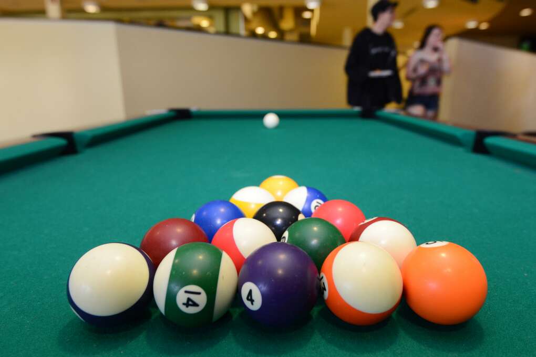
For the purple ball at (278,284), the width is 5.8 cm.
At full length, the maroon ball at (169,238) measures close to 5.5 cm.
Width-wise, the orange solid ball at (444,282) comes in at 6.0 cm.
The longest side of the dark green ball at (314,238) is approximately 5.2 cm.
